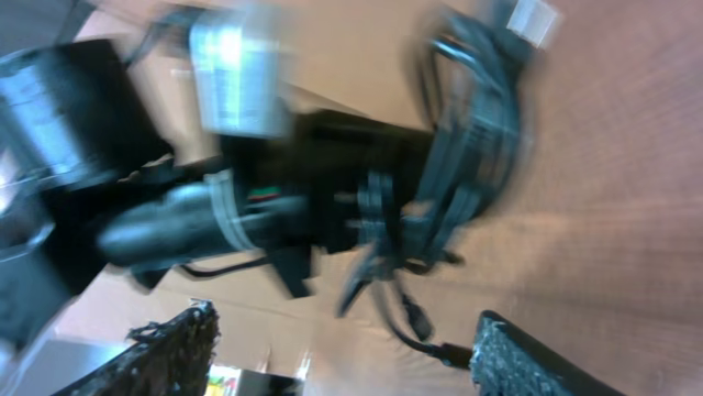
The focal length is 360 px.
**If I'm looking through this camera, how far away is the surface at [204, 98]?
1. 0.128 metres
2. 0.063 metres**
1

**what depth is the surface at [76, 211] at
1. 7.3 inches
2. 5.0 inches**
1

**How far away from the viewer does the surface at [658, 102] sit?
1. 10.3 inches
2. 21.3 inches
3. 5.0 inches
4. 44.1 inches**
1

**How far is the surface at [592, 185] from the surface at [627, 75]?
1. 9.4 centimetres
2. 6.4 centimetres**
1

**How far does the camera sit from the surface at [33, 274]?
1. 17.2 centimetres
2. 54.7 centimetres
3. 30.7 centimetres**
1

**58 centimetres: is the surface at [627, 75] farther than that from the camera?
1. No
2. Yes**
1

